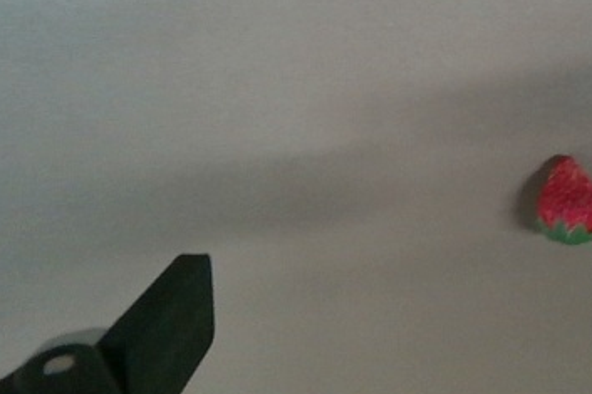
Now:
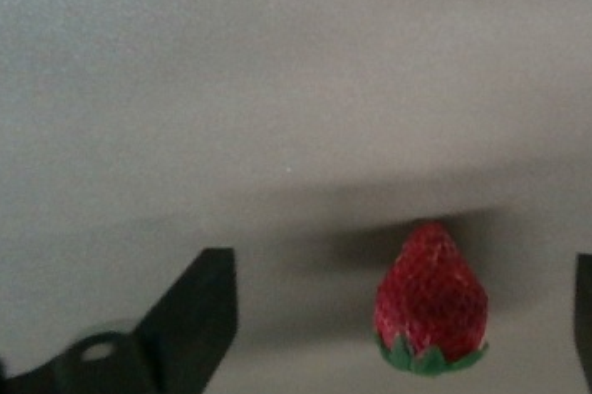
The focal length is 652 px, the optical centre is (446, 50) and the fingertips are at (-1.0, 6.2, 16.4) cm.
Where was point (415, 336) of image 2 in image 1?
[568, 220]
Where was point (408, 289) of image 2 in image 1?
[561, 193]
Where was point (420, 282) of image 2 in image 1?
[568, 189]
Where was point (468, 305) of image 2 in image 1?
out of view
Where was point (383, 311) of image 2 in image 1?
[545, 205]
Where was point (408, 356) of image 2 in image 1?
[564, 231]
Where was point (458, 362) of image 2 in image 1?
out of view
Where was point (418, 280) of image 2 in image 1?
[567, 188]
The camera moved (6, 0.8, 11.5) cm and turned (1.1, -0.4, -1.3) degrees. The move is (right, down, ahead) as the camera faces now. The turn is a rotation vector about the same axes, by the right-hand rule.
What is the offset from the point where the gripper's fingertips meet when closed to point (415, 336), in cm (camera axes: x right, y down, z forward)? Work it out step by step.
In image 1: (568, 220)
Lens distortion: small
Corrected for the turn = (568, 220) rotated by (-1.1, 0.4, 1.3) degrees = (569, 236)
Disparity in x = 569 - 415 = 154 px
Pixels from centre = 569 - 446 = 123 px
Depth = (focal length × move right - pixels from centre × move ahead) / disparity = (652 × 6 - 123 × 11.5) / 154 = (3912 - 1414.5) / 154 = 2497.5 / 154 = 16.2 cm
Right of the camera = (x - centre x) × depth / focal length = (415 - 446) × 16.2 / 652 = -0.8 cm
Down from the camera = (y - centre y) × depth / focal length = (336 - 50) × 16.2 / 652 = 7.1 cm
Offset = (right, down, depth) - fingertips = (-0.8, 7.1, 16.2) - (-1.0, 6.2, 16.4) = (0.2, 0.9, -0.2) cm
Between the fingers? yes
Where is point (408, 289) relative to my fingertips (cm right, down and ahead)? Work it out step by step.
In image 1: (561, 193)
Lens distortion: small
Corrected for the turn = (561, 193) rotated by (-1.1, 0.4, 1.3) degrees = (563, 209)
Disparity in x = 563 - 408 = 155 px
Pixels from centre = 563 - 446 = 117 px
Depth = (focal length × move right - pixels from centre × move ahead) / disparity = (652 × 6 - 117 × 11.5) / 155 = (3912 - 1345.5) / 155 = 2566.5 / 155 = 16.6 cm
Right of the camera = (x - centre x) × depth / focal length = (408 - 446) × 16.6 / 652 = -1.0 cm
Down from the camera = (y - centre y) × depth / focal length = (289 - 50) × 16.6 / 652 = 6.1 cm
Offset = (right, down, depth) - fingertips = (-1.0, 6.1, 16.6) - (-1.0, 6.2, 16.4) = (0.0, -0.1, 0.2) cm
Between the fingers? yes
